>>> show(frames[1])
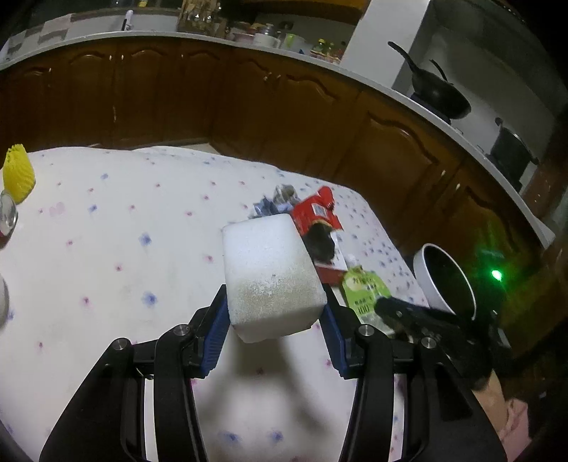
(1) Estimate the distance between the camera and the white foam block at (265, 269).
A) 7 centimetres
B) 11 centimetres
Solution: B
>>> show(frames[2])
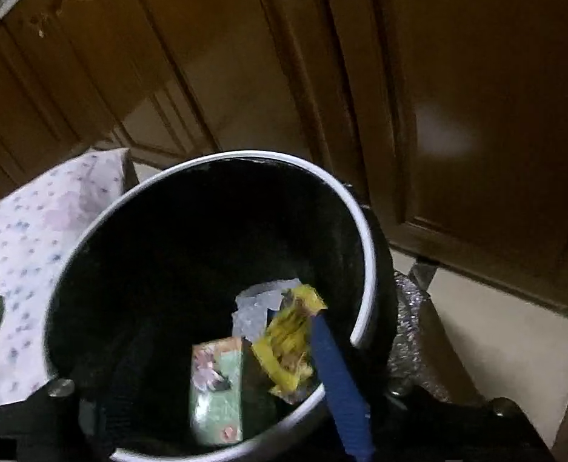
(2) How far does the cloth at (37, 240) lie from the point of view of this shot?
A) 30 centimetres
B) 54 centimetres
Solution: A
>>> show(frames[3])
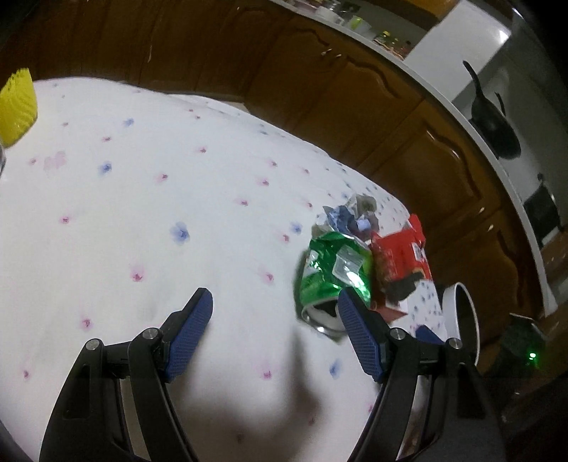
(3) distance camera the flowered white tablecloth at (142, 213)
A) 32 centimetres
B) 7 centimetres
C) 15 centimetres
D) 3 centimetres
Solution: C
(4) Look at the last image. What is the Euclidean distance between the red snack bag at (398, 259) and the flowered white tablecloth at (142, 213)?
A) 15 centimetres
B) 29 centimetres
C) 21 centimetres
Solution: C
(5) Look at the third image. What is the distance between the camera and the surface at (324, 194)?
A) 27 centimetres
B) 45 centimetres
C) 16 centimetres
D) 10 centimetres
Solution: A
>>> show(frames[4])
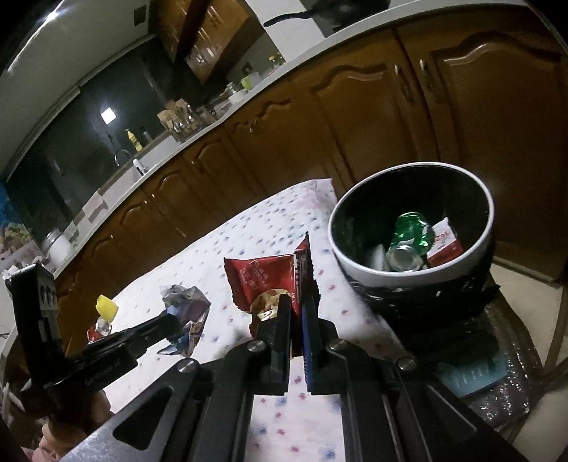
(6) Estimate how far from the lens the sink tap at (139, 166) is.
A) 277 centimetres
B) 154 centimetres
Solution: B
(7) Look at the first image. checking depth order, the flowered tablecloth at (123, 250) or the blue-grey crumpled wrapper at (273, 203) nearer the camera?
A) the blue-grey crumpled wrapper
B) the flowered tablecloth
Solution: B
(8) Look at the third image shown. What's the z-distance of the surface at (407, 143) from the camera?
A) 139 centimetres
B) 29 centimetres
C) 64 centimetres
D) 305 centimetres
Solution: C
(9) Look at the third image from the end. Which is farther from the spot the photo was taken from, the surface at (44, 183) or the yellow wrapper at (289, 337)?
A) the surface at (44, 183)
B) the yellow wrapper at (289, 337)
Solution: A
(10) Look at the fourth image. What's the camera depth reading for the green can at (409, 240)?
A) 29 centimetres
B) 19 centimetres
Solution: A
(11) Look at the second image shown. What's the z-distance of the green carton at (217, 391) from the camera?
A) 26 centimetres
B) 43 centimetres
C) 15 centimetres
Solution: A
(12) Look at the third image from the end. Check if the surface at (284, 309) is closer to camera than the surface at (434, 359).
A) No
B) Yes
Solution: B
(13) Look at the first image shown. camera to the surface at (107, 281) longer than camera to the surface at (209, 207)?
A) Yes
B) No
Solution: B
